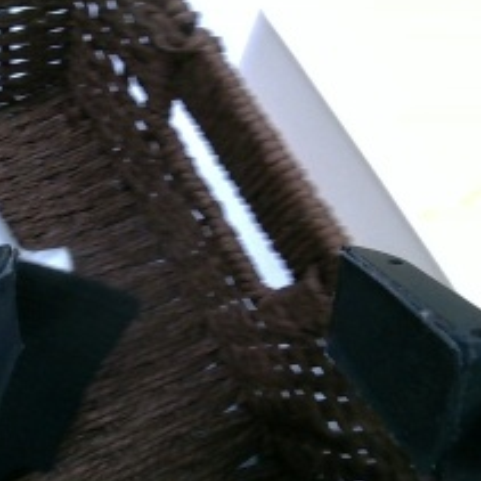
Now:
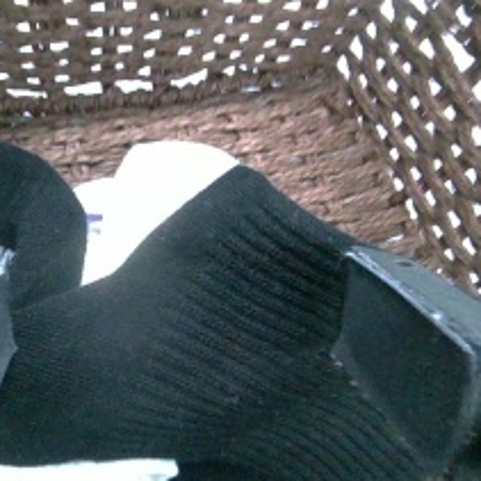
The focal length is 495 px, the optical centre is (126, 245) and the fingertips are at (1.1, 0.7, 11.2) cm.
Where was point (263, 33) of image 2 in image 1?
out of view
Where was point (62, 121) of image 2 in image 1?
out of view
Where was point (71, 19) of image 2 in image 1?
out of view
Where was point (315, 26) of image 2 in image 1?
[24, 46]
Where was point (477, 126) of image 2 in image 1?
[138, 118]
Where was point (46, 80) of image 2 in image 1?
out of view
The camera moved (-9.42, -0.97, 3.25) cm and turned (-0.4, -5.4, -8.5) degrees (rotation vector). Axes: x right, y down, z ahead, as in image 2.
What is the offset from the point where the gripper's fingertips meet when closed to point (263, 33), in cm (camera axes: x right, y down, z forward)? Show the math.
Match in image 1: out of view, so can't triangulate
Depth by eye: about 21.0 cm
Right of the camera = (x - centre x) * depth / focal length = (263 - 126) * 21.0 / 495 = 5.8 cm
Down from the camera = (y - centre y) * depth / focal length = (33 - 245) * 21.0 / 495 = -9.0 cm
Offset = (right, down, depth) - fingertips = (5.8, -9.0, 21.0) - (1.1, 0.7, 11.2) = (4.7, -9.7, 9.8) cm
If I closed now, would that point be between the fingertips? no
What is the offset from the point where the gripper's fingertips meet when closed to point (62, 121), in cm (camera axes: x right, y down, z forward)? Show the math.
Match in image 1: out of view, so can't triangulate
Depth by eye: about 21.6 cm
Right of the camera = (x - centre x) * depth / focal length = (62 - 126) * 21.6 / 495 = -2.8 cm
Down from the camera = (y - centre y) * depth / focal length = (121 - 245) * 21.6 / 495 = -5.4 cm
Offset = (right, down, depth) - fingertips = (-2.8, -5.4, 21.6) - (1.1, 0.7, 11.2) = (-3.9, -6.1, 10.4) cm
If I closed now, would that point be between the fingertips? no
